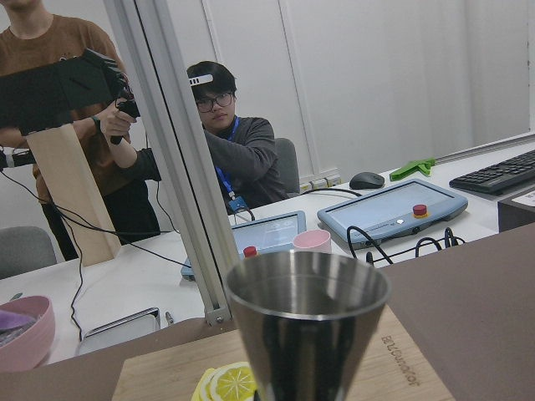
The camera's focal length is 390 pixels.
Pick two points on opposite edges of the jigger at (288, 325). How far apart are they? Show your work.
Real span ≈ 5.0 cm
Endpoints: (237, 325), (376, 325)
Apparent span = 376 - 237 = 139 px
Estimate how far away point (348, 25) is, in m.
2.253
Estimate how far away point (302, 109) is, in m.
2.359
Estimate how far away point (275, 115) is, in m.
2.355
